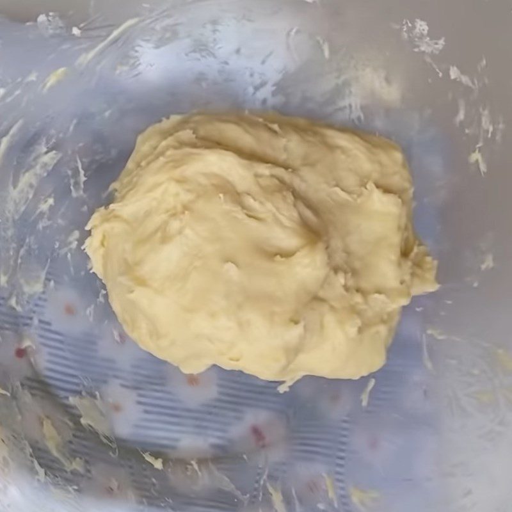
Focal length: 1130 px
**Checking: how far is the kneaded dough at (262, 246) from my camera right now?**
It's roughly 490 mm from the lens.

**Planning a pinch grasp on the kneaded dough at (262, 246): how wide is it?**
It measures about 155 mm.

